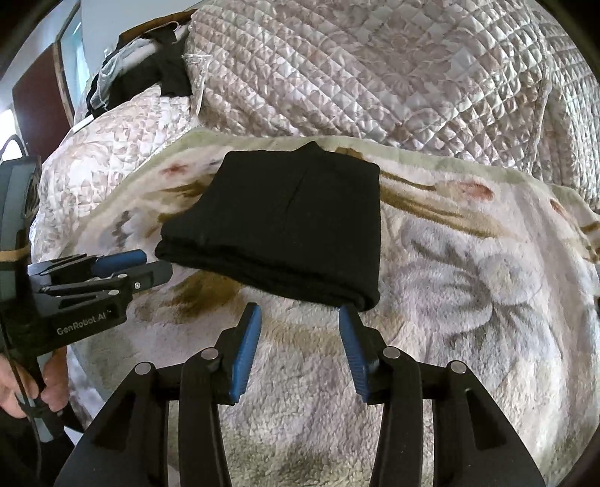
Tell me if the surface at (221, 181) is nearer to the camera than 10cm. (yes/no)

no

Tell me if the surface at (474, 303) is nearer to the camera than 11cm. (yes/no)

no

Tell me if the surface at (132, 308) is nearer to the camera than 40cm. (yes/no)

yes

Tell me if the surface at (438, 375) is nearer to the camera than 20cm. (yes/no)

yes

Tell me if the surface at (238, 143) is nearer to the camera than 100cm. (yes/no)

yes

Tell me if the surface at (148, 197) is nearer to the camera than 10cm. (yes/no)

no

